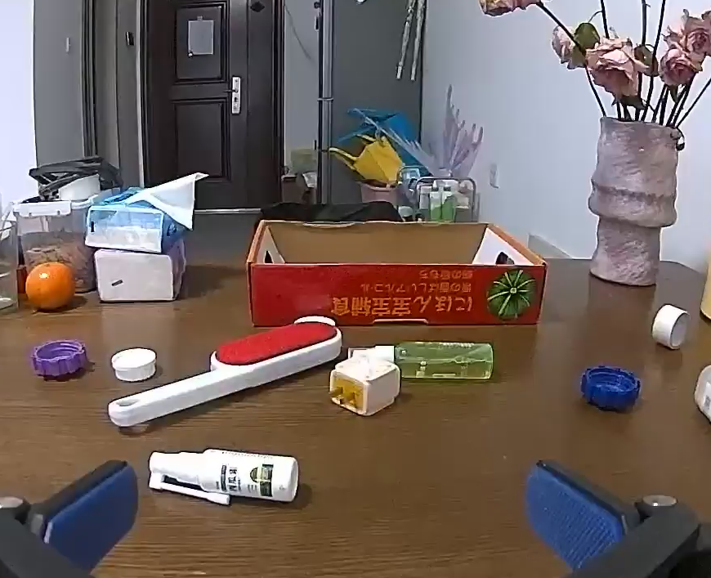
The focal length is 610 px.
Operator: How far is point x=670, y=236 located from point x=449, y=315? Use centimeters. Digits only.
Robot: 73.4
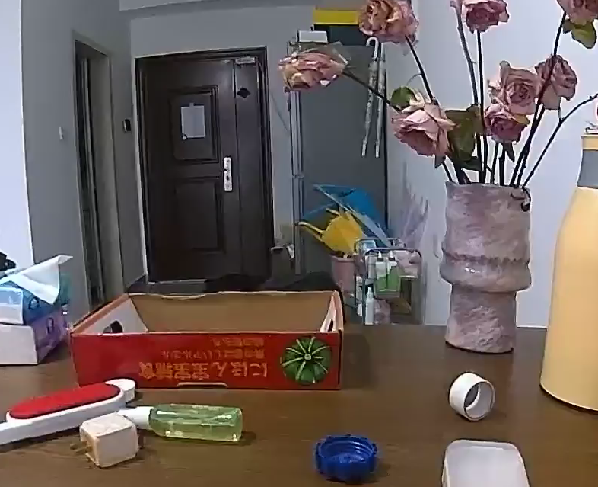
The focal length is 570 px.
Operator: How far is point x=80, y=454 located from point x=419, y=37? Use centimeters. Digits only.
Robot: 225.5
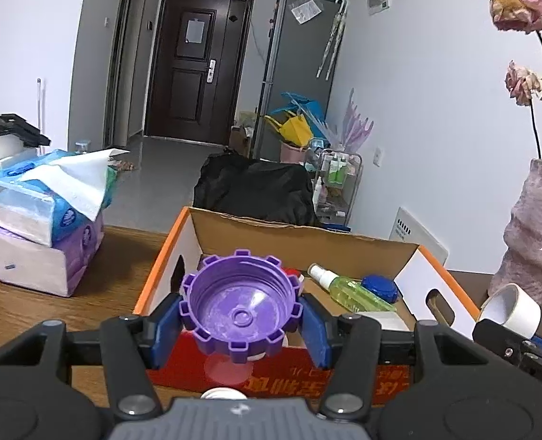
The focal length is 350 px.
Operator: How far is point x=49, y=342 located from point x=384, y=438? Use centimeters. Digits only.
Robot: 8.2
